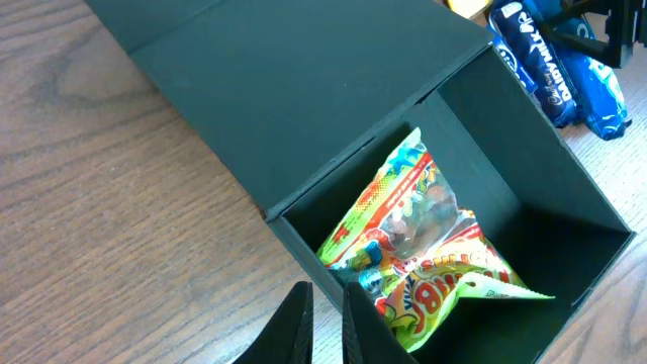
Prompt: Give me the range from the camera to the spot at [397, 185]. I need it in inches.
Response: 10.2 inches

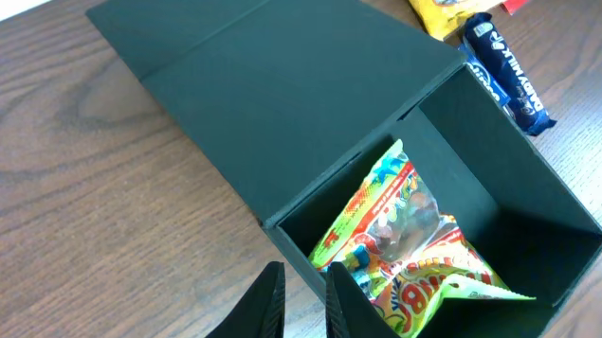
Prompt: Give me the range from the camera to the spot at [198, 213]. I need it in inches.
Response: 10.1 inches

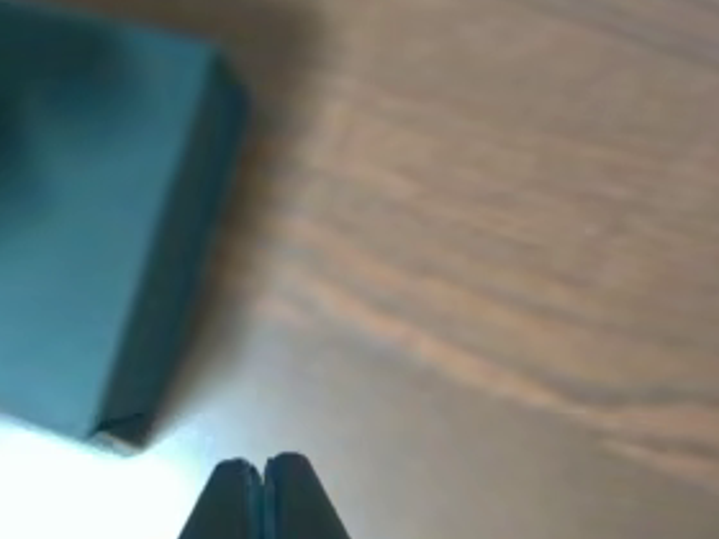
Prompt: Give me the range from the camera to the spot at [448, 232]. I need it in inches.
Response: 17.0 inches

